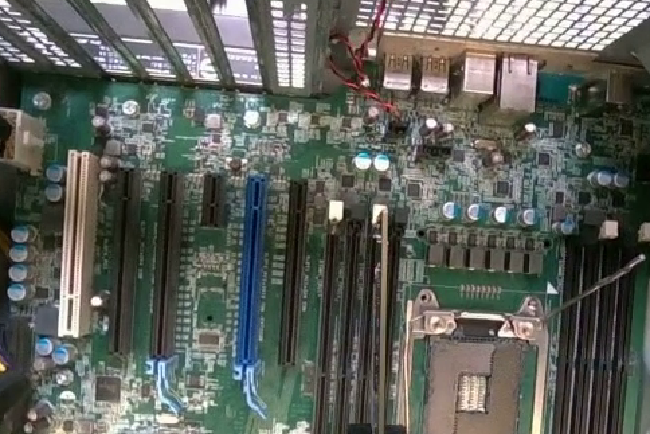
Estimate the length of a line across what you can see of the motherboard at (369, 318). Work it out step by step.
Actual size ≈ 30.9 cm
Edges: (23, 321), (638, 316)
Apparent size = √((638 − 23)² + (321 − 316)²) = 615 px
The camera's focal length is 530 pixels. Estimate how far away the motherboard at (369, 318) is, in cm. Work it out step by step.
Distance from the camera = focal length × actual size / apparent size = 530 × 30.9 / 615 = 26.6 cm
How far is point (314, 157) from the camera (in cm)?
26.2
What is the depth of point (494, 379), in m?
0.270
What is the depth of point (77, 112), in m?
0.253
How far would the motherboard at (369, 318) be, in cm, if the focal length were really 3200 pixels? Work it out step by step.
Distance from the camera = focal length × actual size / apparent size = 3200 × 30.9 / 615 = 160.8 cm
